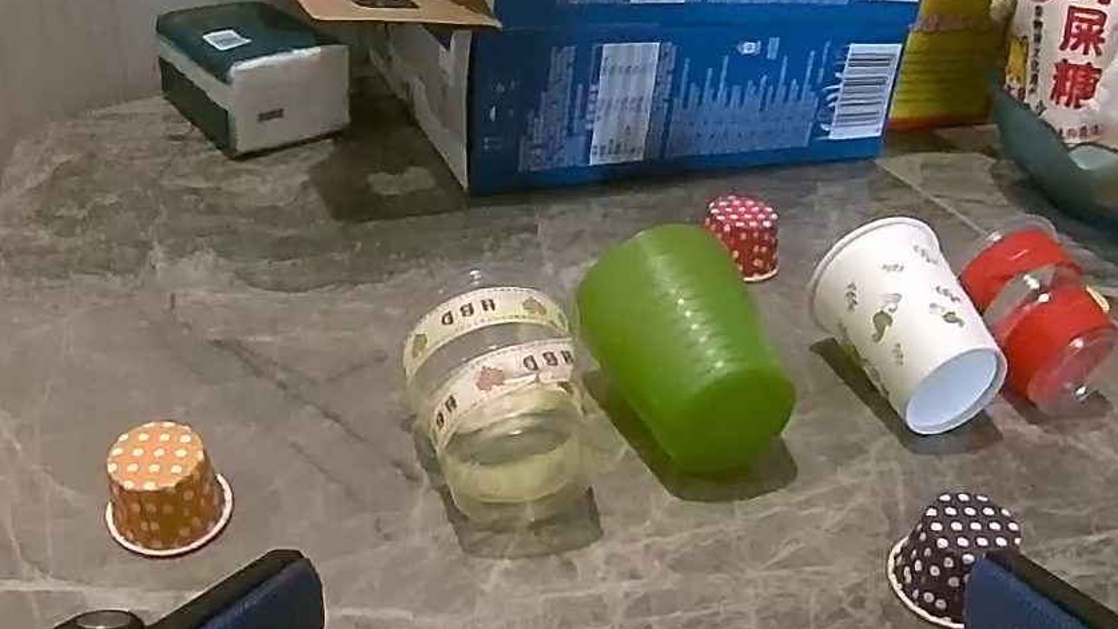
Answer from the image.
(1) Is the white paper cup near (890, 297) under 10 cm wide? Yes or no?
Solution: Yes.
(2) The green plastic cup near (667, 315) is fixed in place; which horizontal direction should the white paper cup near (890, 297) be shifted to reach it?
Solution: Left.
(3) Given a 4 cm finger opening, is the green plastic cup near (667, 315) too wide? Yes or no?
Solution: Yes.
